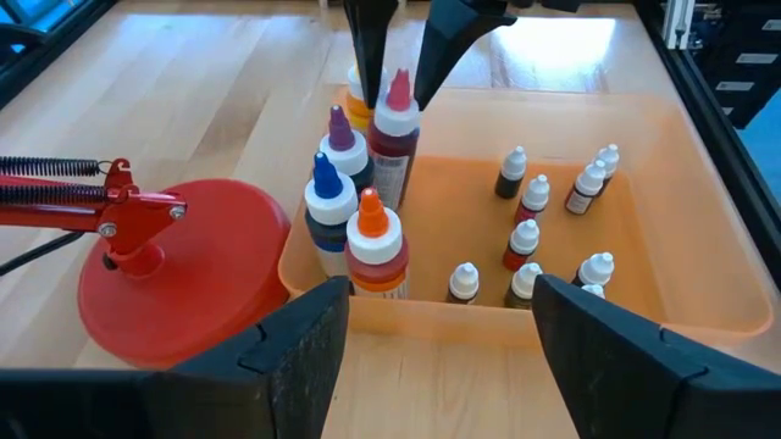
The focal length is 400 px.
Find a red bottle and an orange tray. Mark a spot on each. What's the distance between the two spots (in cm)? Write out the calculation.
Red bottle: at (394, 128), depth: about 25.1 cm
Orange tray: at (660, 214), depth: about 29.9 cm
Offset across the image: about 21.0 cm
Depth offset = 29.9 - 25.1 = 4.8 cm
Distance = sqrt(offset across the image^2 + depth offset^2) = sqrt(21.0^2 + 4.8^2) = 21.5 cm
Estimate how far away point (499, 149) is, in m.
0.35
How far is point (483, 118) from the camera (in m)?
0.33
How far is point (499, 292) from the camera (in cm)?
27.6
